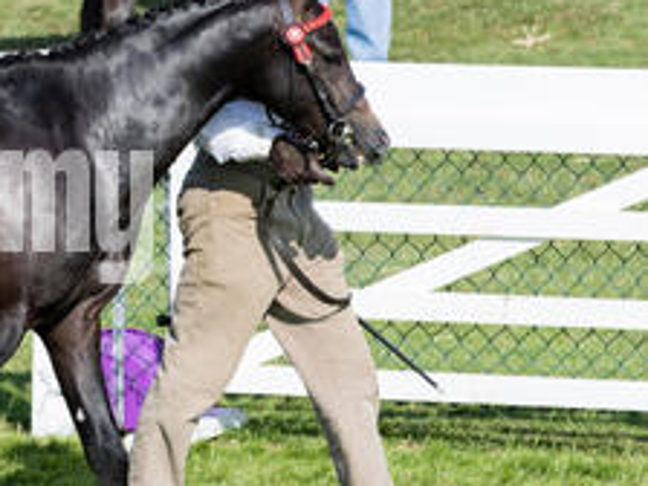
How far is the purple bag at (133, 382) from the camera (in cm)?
1475.0
